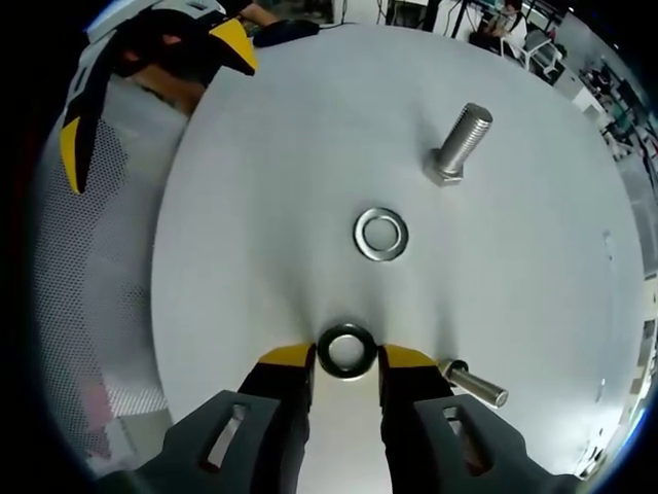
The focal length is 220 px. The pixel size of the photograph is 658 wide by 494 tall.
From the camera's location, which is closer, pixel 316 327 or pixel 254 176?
pixel 316 327

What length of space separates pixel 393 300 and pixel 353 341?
3.5 cm

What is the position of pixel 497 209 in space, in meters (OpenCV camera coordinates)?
(0.130, -0.034, 0.141)

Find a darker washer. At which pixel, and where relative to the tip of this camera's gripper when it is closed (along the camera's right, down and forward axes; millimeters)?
(348, 350), offset (2, -3, -5)

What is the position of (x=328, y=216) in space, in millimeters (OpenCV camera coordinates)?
(-6, -22, 141)

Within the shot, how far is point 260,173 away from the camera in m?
0.15

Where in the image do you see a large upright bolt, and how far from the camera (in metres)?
(460, 143), 0.108 metres

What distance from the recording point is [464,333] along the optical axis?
0.394ft

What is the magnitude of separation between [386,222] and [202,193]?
0.480 feet

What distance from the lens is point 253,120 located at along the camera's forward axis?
168 mm

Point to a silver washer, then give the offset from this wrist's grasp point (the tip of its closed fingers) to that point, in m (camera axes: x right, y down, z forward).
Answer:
(380, 233), offset (0.023, -0.073, 0.012)

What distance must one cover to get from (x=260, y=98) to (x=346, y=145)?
11.9 cm

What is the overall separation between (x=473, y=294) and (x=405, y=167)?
0.10m

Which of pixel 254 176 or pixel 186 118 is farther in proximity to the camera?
pixel 186 118

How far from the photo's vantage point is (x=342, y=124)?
162 millimetres

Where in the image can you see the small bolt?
[473, 384]

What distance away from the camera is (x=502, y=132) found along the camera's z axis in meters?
0.17

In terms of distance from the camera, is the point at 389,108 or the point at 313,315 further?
the point at 389,108

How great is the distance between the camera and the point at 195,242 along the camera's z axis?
0.14 meters

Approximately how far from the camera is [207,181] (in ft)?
0.50

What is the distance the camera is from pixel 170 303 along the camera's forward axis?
0.426ft
